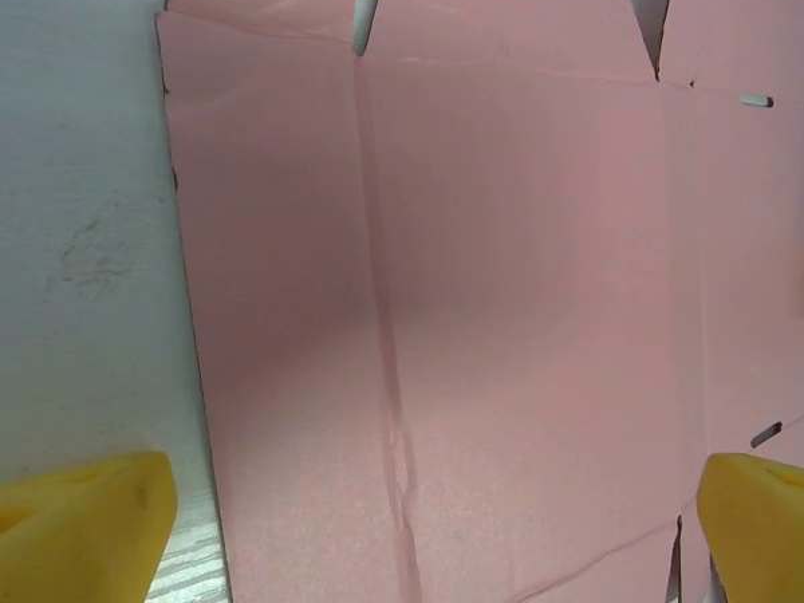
(1) Left or right: which way must the jaws travel to line up with the pink card?
Solution: Right
(2) At what distance from the camera does the pink card appear? (Unit: centimetres) Roughly is fine.
Solution: 14 centimeters
